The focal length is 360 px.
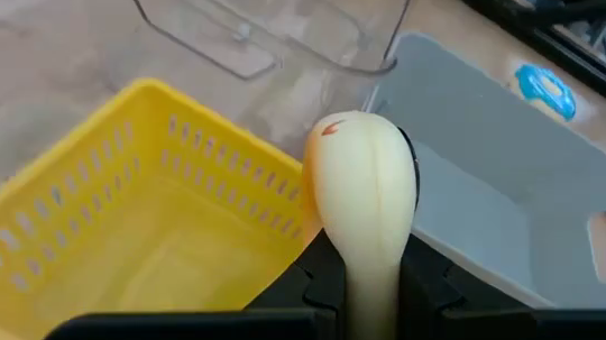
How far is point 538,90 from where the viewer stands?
1.310 feet

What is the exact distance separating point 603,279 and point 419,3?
0.375m

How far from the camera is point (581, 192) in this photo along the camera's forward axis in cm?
26.5

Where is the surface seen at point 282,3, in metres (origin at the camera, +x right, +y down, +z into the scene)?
(-0.019, -0.159, 0.347)

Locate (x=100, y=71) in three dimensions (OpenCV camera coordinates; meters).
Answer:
(-0.128, -0.063, 0.236)

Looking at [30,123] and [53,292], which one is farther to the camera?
[30,123]

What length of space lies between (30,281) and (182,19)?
209 mm

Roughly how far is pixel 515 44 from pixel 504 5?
0.196 ft

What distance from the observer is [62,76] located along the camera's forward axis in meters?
0.225

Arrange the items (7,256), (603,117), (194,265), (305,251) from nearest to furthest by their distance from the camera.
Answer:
(305,251)
(7,256)
(194,265)
(603,117)

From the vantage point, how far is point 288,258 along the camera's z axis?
21.2 cm

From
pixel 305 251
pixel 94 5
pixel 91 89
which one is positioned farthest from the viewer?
pixel 94 5

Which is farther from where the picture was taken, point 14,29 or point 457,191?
point 457,191

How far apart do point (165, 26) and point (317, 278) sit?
266mm

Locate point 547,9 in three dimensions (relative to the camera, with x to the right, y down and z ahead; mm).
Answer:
(357, -235, 504)

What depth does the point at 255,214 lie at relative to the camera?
0.692 feet

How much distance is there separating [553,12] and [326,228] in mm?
600

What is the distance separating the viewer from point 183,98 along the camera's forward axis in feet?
0.567

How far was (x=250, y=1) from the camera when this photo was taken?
330mm

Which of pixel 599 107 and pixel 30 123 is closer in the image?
pixel 30 123

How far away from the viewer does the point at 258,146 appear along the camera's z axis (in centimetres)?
17.5

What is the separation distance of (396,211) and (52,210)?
14.2 cm

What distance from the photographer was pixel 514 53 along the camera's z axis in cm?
49.3
